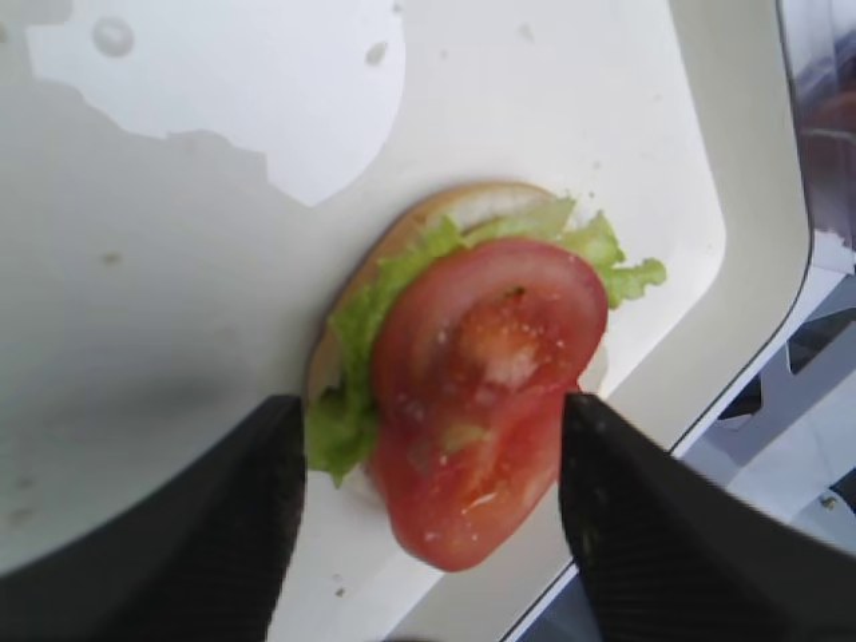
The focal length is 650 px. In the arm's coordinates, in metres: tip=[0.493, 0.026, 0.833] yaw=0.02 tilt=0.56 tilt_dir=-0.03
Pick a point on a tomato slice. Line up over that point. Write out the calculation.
Tomato slice: pixel (487, 389)
Going straight down, the gripper lands at: (382, 392)
Gap right in the picture ≈ 0.024 m
Gap up in the picture ≈ -0.005 m
Picture right, in the arm's axes = (cos(yaw), sin(yaw)) = (cos(0.02), sin(0.02)) = (1.000, 0.020)
Picture up, in the arm's axes = (-sin(yaw), cos(yaw)) = (-0.020, 1.000)
Move = gap right × picture right + gap up × picture up = 0.024 × (1.000, 0.020) + (-0.005) × (-0.020, 1.000) = (0.024, -0.005) m
New position = tip + move = (0.493, 0.026) + (0.024, -0.005) = (0.517, 0.021) m
Length of the move = √(0.024² + (-0.005)²) = 0.025 m
Lined up already (within 0.02 m)? 0.025 ≥ 0.02, so no
